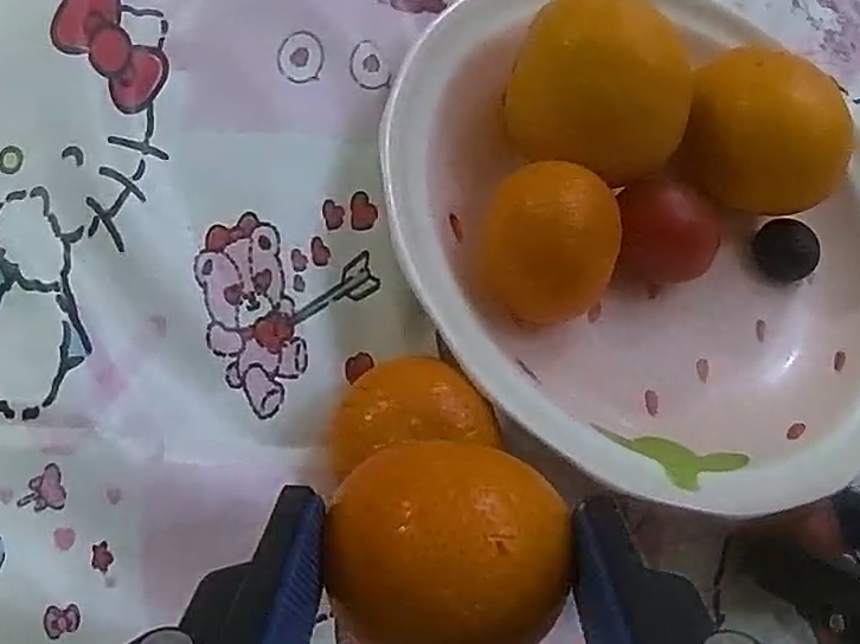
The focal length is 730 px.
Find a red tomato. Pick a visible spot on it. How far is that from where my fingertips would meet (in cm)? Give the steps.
Where the fingertips would meet: at (443, 516), depth ~ 13.1 cm
Red tomato: at (665, 229), depth ~ 20.7 cm
Forward = object depth - fingertip depth = 20.7 - 13.1 = 7.6 cm
Right of the fingertips ~ 6.5 cm
Down from the fingertips ~ -6.3 cm
Straight-line distance = sqrt(forward**2 + right**2 + down**2) = sqrt(7.6**2 + 6.5**2 + (-6.3)**2) = 11.8 cm
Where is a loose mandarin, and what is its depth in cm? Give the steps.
Position in the image: (405, 395)
Edges: (328, 427), (481, 395)
Apparent span = sqrt((481 - 328)**2 + (427 - 395)**2) = 156 px
Physical span ~ 3.7 cm
Distance from the camera = focal length * physical span / apparent span = 730 * 3.7 / 156 = 17.3 cm
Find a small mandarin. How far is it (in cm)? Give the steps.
Position in the image: (552, 242)
Edges: (500, 312), (594, 174)
Apparent span = sqrt((594 - 500)**2 + (312 - 174)**2) = 167 px
Physical span ~ 4.5 cm
Distance from the camera = focal length * physical span / apparent span = 730 * 4.5 / 167 = 19.7 cm
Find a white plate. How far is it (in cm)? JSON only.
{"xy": [738, 373], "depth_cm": 22.4}
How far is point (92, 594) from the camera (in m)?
0.151
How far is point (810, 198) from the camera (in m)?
0.218
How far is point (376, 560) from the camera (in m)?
0.106
